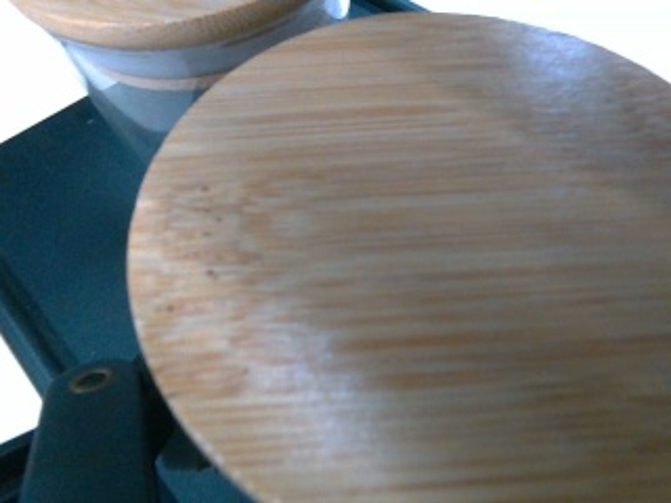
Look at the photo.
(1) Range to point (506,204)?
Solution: 6.1cm
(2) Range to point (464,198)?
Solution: 6.1cm
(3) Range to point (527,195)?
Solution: 6.1cm
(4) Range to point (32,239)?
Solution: 17.7cm
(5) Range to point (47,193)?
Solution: 18.7cm
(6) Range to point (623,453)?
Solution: 4.5cm
